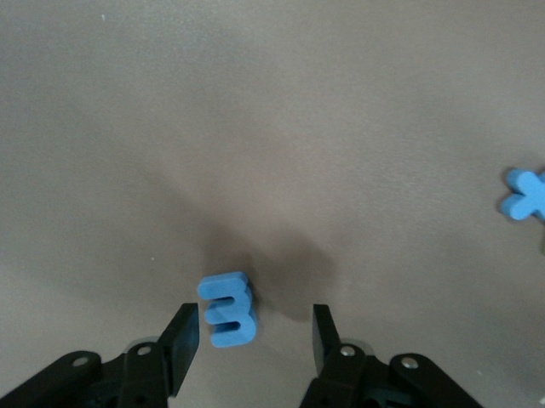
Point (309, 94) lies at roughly 14.3 cm from the camera.
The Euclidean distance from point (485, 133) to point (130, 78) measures 15.8 cm.
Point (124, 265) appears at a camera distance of 16.2 cm.
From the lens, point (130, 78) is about 14.2 cm away.
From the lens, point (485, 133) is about 14.6 cm away.
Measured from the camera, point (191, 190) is 15.3 cm away.
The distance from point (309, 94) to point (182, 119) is 5.7 cm.
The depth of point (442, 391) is 9.3 cm.
